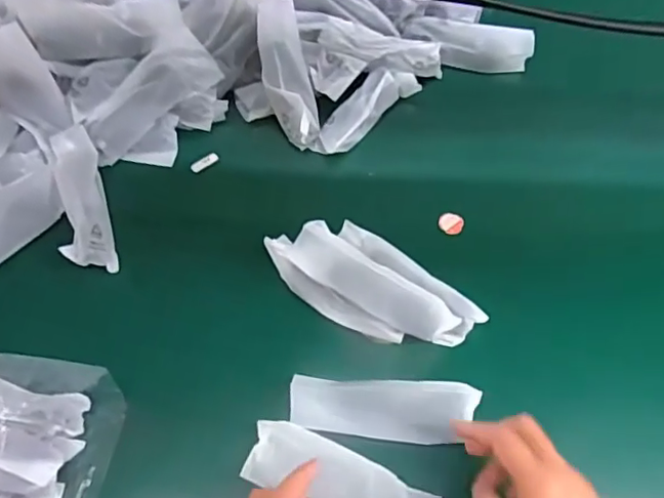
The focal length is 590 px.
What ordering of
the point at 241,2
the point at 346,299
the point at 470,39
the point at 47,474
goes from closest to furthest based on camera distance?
the point at 47,474 < the point at 346,299 < the point at 241,2 < the point at 470,39

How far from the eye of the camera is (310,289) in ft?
1.776

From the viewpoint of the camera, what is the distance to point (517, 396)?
0.650m

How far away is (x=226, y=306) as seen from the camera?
0.662m

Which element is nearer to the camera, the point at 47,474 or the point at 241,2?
the point at 47,474

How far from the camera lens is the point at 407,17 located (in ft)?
2.243

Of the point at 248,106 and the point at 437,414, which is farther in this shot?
the point at 248,106

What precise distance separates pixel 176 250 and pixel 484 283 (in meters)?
0.363

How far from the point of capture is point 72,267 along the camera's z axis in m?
0.560

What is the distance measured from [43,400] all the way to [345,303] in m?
0.261

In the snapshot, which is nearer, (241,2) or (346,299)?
(346,299)

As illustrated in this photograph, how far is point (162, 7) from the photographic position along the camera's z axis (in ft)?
1.973

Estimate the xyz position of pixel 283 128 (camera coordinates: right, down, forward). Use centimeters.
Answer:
(-5.2, -12.9, 63.4)

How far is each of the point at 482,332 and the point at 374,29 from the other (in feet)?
1.209

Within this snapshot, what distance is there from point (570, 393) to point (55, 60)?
2.072 ft

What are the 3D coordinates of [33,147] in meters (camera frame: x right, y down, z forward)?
(-0.302, -0.103, 0.596)

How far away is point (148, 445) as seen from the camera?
600 mm

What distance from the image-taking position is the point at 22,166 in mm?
587

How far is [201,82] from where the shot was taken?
618 millimetres

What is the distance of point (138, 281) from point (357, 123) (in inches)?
11.00

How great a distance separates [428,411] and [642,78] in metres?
0.558

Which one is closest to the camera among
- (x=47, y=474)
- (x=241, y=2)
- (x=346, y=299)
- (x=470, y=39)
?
(x=47, y=474)

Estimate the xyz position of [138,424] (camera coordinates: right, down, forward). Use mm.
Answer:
(-196, 178, 599)
